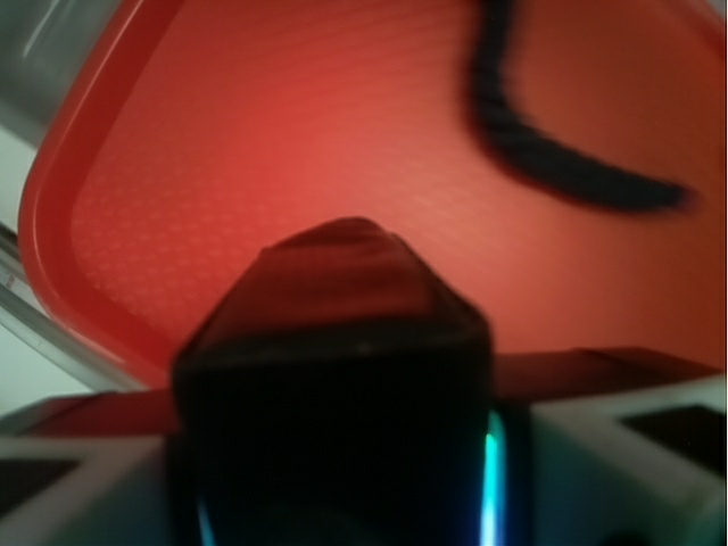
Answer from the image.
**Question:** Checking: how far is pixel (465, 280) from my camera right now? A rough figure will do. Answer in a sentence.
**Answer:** Seen from the camera, pixel (465, 280) lies at a depth of 177 mm.

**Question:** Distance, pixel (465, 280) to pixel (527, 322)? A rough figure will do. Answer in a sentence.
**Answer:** Measured in 3D, the distance from pixel (465, 280) to pixel (527, 322) is 35 mm.

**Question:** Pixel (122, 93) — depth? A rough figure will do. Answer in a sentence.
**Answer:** From the look of it, pixel (122, 93) is 176 mm from the camera.

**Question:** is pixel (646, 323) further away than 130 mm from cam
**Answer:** yes

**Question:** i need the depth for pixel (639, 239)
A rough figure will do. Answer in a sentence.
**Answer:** From where the picture was taken, pixel (639, 239) is about 173 mm away.

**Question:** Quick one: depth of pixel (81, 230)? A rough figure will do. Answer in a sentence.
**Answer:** In camera coordinates, pixel (81, 230) has a depth of 184 mm.

